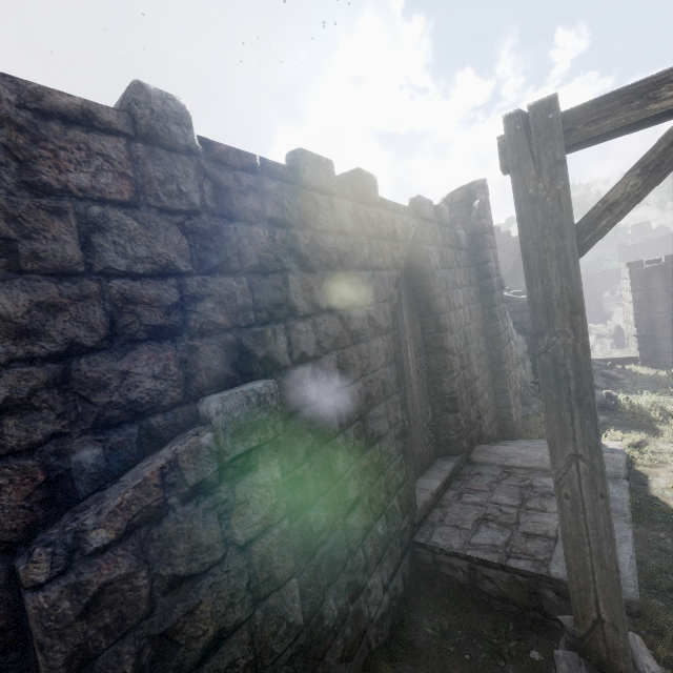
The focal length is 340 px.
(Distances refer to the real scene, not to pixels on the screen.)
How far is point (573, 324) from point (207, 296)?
2.33 metres

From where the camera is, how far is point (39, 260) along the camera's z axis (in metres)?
1.67

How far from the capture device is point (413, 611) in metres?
4.21

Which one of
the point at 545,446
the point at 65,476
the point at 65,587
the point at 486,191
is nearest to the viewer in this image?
the point at 65,587

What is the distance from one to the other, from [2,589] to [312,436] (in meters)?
2.05

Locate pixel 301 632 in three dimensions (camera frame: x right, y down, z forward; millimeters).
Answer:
(-256, 2148, 2441)

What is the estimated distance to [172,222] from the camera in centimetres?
219

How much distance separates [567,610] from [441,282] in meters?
4.78

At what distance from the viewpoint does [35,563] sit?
1.37 metres

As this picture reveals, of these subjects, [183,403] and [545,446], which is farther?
[545,446]

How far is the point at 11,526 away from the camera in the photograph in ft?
4.94

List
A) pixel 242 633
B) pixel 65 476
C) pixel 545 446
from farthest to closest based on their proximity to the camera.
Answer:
pixel 545 446 → pixel 242 633 → pixel 65 476

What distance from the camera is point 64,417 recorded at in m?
1.69

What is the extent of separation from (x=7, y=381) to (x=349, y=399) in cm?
275

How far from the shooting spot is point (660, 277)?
16594 millimetres

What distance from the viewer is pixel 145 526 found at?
1691 millimetres

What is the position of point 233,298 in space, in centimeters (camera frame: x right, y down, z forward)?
(-76, -28, 250)

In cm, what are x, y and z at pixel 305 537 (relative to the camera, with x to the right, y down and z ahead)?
(-26, 172, 287)

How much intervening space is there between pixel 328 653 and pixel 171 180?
4011 millimetres

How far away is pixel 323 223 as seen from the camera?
3482 mm

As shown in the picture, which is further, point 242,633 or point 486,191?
point 486,191

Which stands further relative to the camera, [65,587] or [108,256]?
[108,256]

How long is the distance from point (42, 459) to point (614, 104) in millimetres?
3399
